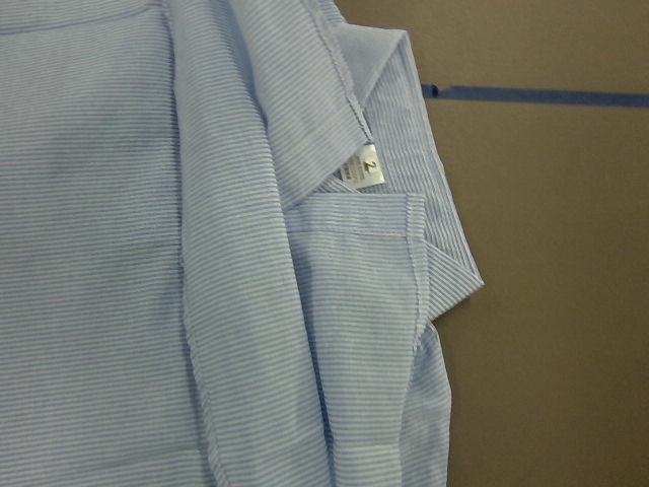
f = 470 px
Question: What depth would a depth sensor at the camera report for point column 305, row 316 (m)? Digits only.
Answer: 0.242

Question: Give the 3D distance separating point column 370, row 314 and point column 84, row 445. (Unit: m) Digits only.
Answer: 0.153

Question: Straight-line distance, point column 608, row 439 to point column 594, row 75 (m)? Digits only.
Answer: 0.223

